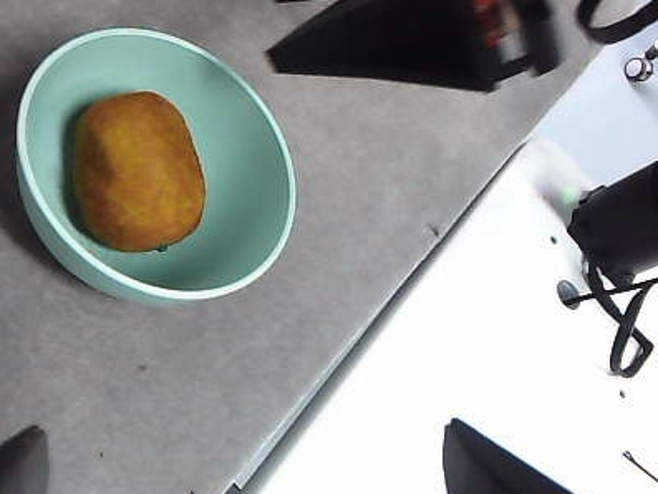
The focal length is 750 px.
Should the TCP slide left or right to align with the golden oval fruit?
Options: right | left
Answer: left
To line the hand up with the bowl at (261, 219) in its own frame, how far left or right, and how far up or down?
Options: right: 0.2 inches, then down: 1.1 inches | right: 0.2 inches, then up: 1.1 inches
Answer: right: 0.2 inches, then down: 1.1 inches
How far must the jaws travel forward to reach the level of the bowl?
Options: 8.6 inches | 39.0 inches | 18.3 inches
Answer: 8.6 inches
